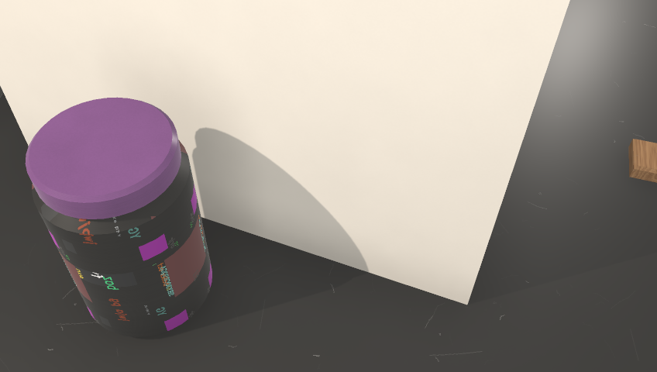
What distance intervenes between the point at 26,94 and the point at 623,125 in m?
0.41

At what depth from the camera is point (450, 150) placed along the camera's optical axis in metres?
0.29

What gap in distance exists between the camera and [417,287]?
0.38 metres

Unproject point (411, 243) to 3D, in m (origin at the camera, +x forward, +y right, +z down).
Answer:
(0.351, 0.045, 0.031)

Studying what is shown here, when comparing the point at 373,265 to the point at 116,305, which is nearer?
the point at 116,305

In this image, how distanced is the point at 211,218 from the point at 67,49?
0.13 meters

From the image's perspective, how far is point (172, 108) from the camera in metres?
0.34

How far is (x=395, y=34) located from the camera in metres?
0.26

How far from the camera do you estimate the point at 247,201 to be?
380 millimetres

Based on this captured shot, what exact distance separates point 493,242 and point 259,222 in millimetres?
146

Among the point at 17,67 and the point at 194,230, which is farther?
the point at 17,67

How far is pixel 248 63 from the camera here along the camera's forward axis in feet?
0.99

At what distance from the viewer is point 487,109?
0.27 metres

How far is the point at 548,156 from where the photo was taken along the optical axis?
0.45 meters

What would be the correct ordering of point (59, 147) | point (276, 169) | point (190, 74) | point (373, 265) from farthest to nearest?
point (373, 265)
point (276, 169)
point (190, 74)
point (59, 147)

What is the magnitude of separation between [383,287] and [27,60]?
24.0cm

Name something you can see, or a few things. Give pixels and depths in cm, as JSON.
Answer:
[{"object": "jar", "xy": [122, 213], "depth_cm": 27.9}]

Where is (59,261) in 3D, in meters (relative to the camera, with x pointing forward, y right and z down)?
(0.388, -0.161, 0.045)
